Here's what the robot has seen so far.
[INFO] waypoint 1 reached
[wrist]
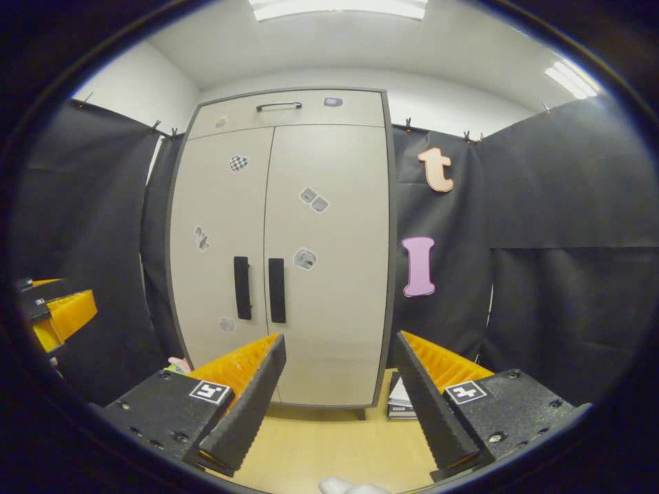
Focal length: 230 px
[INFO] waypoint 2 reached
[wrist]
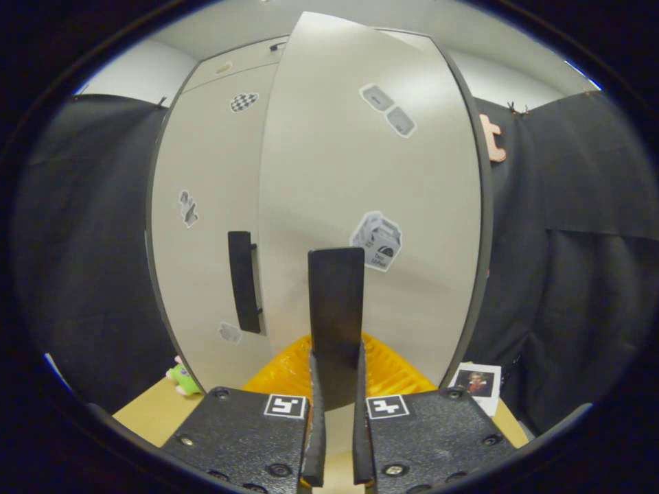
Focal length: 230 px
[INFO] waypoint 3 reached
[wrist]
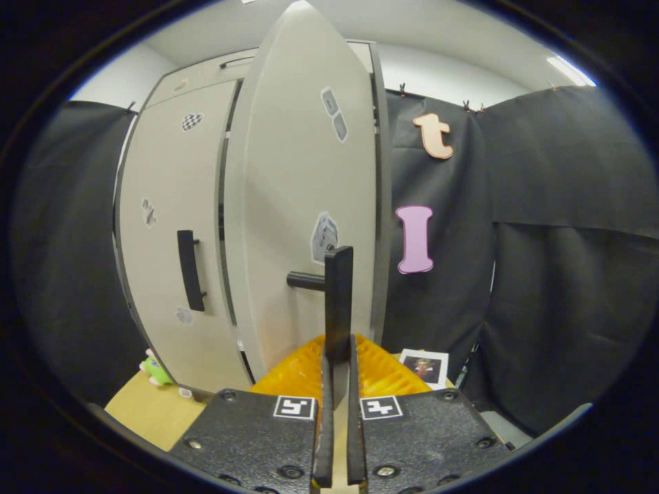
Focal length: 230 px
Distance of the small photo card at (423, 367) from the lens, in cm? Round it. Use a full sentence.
Measured from the camera, the small photo card at (423, 367) is 56 cm away.
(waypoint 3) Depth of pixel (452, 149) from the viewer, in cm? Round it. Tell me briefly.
Pixel (452, 149) lies at roughly 81 cm from the camera.
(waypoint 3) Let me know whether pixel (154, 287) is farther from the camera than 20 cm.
Yes
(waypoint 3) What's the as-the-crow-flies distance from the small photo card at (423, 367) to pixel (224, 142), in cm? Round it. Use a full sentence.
The small photo card at (423, 367) and pixel (224, 142) sit about 84 cm from each other.
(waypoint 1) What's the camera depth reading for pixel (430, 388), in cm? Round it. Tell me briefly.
From the lens, pixel (430, 388) is about 7 cm away.
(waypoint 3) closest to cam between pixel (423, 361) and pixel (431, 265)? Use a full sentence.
Of pixel (423, 361) and pixel (431, 265), the one in front from the camera's view is pixel (423, 361).
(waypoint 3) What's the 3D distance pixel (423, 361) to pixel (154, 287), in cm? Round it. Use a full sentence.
The real-world distance between pixel (423, 361) and pixel (154, 287) is approximately 78 cm.
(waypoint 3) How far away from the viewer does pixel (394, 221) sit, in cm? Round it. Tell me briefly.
The z-distance from the camera to pixel (394, 221) is 85 cm.
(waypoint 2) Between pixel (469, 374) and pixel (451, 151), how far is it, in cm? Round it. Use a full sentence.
The segment joining pixel (451, 151) and pixel (469, 374) has a length of 71 cm.
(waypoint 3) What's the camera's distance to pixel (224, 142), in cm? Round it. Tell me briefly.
The image puts pixel (224, 142) at a depth of 30 cm.
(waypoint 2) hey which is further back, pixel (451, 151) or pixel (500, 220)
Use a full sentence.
Between pixel (451, 151) and pixel (500, 220), the one lying at greater depth is pixel (500, 220).
